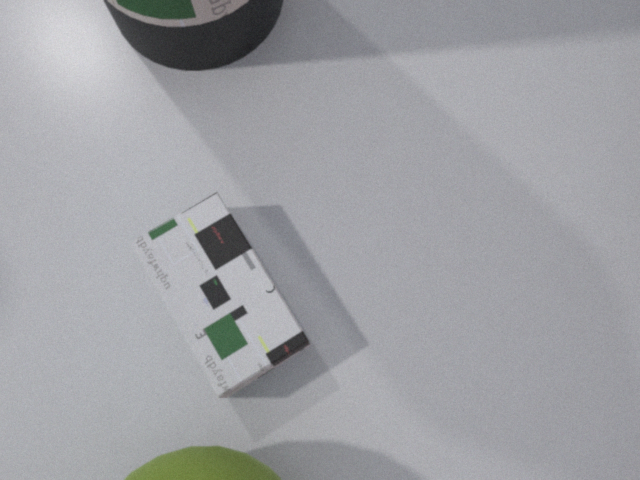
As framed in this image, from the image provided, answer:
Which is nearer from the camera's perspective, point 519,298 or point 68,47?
point 519,298

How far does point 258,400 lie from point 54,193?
13.7 cm

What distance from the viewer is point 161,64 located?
0.32m

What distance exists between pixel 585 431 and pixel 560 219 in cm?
9.5

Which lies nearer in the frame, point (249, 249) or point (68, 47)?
point (249, 249)

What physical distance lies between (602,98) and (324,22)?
142 millimetres

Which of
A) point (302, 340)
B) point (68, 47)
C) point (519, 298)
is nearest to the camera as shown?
point (302, 340)

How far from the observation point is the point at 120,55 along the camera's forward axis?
0.33 meters

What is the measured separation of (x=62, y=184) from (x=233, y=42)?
4.13 inches

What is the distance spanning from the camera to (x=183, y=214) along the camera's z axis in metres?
0.28

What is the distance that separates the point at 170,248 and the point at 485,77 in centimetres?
17.3

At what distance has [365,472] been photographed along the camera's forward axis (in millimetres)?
280

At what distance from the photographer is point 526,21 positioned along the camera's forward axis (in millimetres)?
330

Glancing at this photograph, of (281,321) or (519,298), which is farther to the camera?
(519,298)

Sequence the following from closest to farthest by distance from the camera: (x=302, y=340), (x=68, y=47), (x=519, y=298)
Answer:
1. (x=302, y=340)
2. (x=519, y=298)
3. (x=68, y=47)

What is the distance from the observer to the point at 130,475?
235 millimetres

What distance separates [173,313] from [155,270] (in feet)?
0.07

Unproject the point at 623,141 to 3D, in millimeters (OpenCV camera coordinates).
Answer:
(146, -47, 315)

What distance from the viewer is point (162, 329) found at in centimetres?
29.4

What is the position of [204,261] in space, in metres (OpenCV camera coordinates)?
(-0.048, 0.009, 0.275)

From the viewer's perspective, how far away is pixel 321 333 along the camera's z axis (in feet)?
0.96

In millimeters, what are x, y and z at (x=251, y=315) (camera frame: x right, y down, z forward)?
(-28, 31, 270)

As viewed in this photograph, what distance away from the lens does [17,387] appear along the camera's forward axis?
0.945 ft
